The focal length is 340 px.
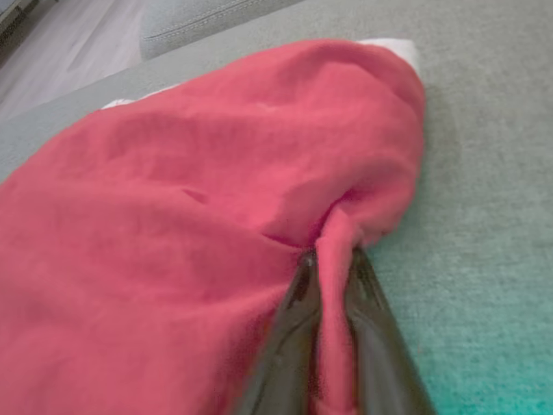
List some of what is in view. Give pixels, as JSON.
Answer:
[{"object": "garment", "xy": [165, 233]}]

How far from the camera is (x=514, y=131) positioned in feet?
0.341

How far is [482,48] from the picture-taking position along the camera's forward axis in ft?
0.434

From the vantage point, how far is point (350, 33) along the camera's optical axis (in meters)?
0.180

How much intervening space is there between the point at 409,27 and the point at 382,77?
0.078 metres

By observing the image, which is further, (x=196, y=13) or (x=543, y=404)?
(x=196, y=13)

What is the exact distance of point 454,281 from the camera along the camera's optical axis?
8.7 centimetres

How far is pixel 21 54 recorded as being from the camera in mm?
2161

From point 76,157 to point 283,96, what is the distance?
0.074 metres

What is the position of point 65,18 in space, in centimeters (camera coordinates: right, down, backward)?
(-121.9, -109.6, -221.1)

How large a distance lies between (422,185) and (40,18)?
3147 mm

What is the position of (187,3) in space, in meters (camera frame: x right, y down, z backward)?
(-0.102, -0.238, -0.430)

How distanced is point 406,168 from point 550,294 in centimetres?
5.2

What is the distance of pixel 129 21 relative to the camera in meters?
1.672

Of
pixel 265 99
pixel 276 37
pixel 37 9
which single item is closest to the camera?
pixel 265 99

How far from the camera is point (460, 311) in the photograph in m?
0.082

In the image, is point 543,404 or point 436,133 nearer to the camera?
point 543,404

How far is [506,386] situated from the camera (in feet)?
0.228
